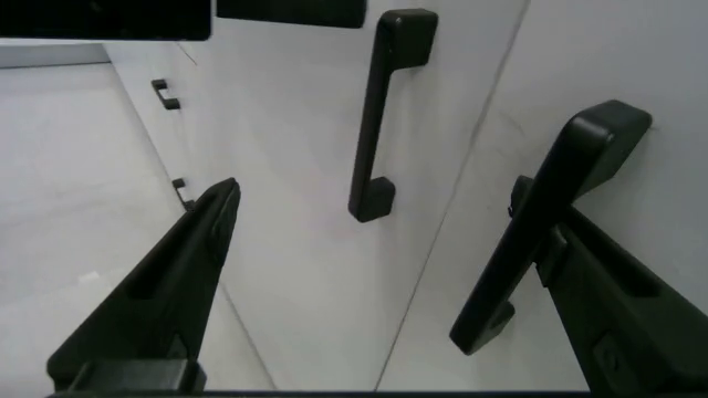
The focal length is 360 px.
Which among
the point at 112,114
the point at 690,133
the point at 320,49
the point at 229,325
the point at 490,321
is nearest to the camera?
the point at 690,133

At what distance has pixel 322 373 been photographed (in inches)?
13.15

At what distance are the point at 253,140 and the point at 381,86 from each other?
0.742ft

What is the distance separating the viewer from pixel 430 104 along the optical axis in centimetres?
13.3

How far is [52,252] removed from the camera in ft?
2.696

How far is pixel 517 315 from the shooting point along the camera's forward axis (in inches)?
5.08

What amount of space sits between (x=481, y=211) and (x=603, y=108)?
58 mm

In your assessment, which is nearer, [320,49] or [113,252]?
[320,49]

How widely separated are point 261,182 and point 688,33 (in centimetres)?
31.5

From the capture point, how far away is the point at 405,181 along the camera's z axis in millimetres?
158

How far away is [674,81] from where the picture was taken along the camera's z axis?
0.245 feet

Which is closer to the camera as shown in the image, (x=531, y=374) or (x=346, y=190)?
(x=531, y=374)

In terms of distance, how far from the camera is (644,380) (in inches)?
2.64

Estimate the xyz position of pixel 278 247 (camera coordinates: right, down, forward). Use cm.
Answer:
(-7.2, 4.6, 35.4)

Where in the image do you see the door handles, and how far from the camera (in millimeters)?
[378, 110], 136 millimeters

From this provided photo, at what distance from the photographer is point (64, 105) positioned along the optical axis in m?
1.293

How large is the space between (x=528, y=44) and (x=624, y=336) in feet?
0.247

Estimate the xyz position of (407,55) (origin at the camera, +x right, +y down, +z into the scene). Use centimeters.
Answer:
(2.0, -5.0, 12.5)
